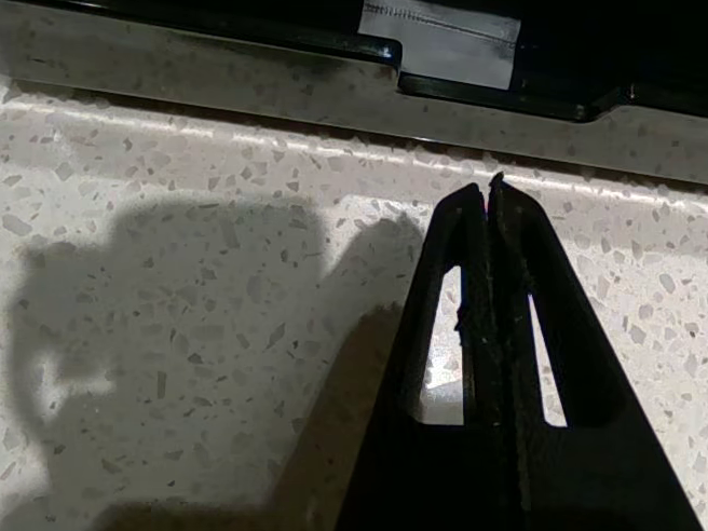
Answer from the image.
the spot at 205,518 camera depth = 16.6 cm
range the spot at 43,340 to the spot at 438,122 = 10.3 cm
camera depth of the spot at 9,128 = 17.6 cm
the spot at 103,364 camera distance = 16.9 cm
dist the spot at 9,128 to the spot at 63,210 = 2.4 cm
